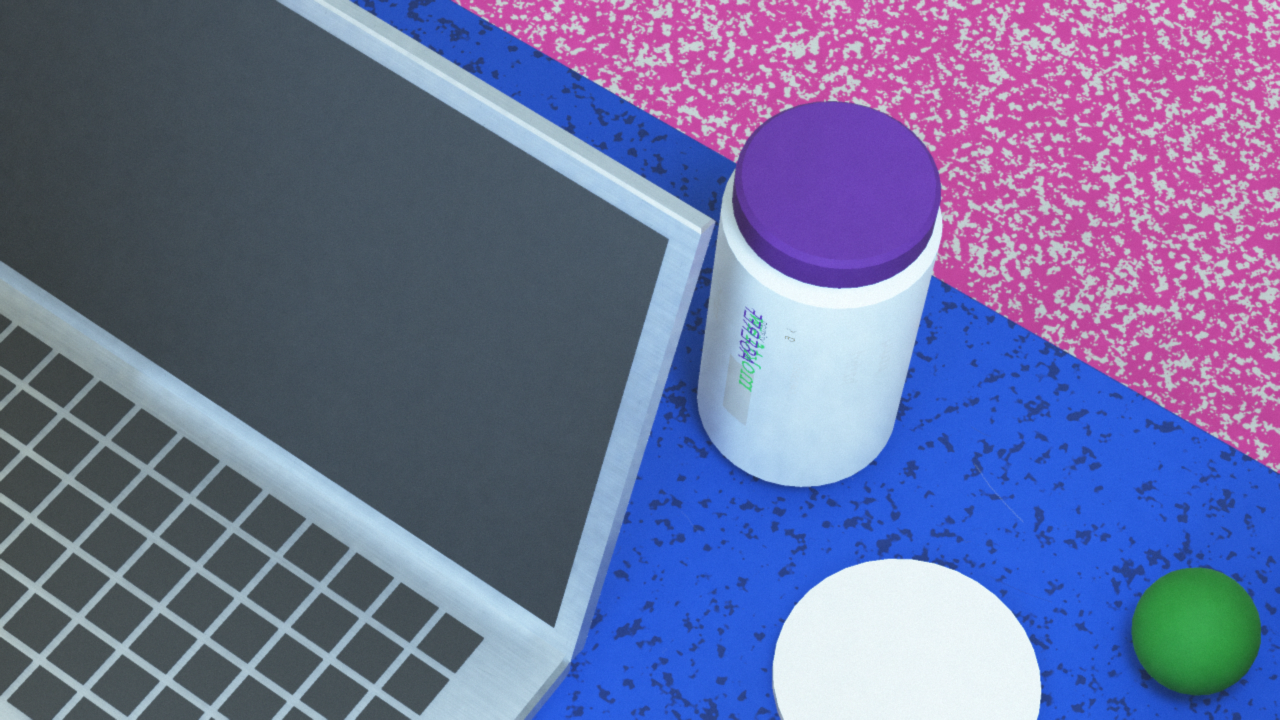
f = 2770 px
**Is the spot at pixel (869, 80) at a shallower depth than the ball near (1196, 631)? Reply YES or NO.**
NO

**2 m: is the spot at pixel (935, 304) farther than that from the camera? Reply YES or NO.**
NO

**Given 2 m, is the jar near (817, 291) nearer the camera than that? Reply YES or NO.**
YES

